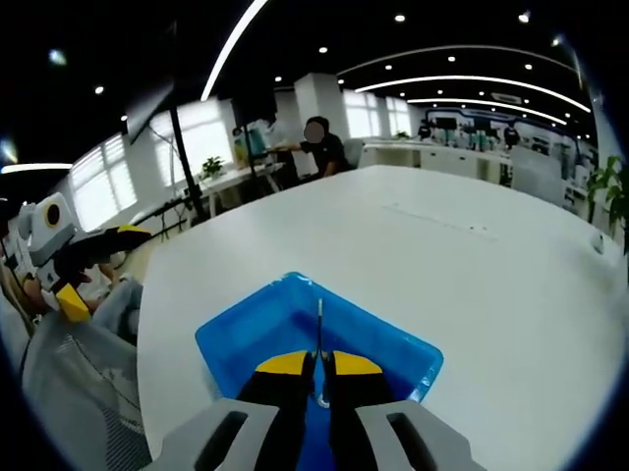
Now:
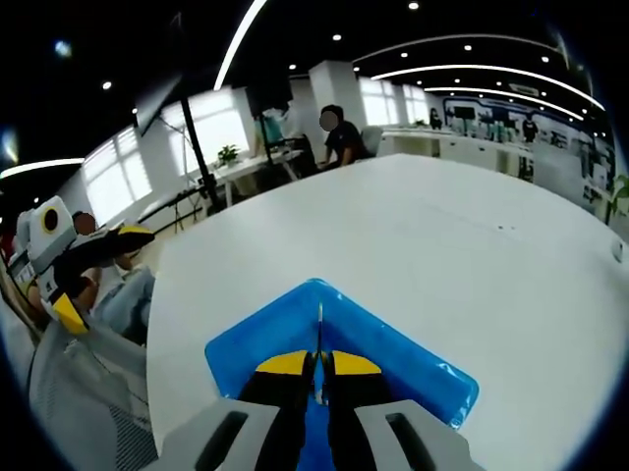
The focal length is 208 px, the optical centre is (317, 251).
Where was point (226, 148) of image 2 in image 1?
[211, 160]
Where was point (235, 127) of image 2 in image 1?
[220, 138]
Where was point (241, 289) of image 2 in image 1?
[227, 289]
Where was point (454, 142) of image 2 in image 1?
[435, 153]
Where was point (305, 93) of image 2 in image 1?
[289, 106]
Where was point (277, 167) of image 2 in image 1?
[260, 179]
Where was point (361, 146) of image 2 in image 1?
[342, 159]
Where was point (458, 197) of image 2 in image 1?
[432, 203]
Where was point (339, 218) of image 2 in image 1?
[318, 225]
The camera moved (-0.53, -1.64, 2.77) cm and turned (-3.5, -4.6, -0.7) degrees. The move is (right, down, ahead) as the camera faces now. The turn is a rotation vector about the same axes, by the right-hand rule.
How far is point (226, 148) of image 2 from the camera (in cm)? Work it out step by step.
In image 1: (211, 160)
Lens distortion: too large to triangulate
Depth by eye: about 243.8 cm
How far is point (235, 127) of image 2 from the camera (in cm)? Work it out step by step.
In image 1: (220, 138)
Lens distortion: too large to triangulate
Depth by eye: about 314.3 cm
